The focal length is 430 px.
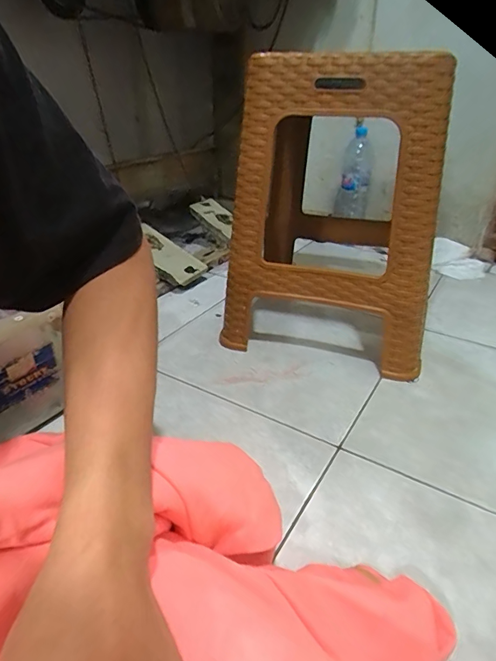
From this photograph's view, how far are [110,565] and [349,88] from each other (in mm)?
589

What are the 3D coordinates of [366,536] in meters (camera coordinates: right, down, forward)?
(0.133, 0.231, 0.478)

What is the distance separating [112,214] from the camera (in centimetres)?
31.7

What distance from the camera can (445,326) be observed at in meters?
0.890

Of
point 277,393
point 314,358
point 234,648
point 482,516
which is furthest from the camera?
point 314,358

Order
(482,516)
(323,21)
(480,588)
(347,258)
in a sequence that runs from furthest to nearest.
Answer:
(347,258) → (323,21) → (482,516) → (480,588)

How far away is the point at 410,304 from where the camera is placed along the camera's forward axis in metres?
0.677

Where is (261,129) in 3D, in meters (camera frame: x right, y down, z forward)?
(0.019, -0.283, 0.599)

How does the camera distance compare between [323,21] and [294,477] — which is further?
[323,21]

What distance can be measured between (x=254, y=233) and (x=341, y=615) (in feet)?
1.701

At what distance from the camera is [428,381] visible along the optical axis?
2.368 feet

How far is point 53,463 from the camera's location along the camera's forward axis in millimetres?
286

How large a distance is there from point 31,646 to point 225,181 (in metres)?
1.277

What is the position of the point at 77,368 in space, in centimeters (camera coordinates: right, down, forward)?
(-11.7, 2.6, 29.3)

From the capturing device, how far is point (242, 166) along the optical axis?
640 mm

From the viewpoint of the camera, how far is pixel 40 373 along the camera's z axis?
571mm

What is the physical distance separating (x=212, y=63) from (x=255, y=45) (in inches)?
6.47

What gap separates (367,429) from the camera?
2.025 feet

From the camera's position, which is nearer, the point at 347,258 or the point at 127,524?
the point at 127,524

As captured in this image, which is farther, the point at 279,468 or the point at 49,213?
the point at 279,468

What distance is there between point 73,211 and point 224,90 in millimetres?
1090

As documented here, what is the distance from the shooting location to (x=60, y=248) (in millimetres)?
289

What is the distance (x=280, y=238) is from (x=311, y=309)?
0.185 meters
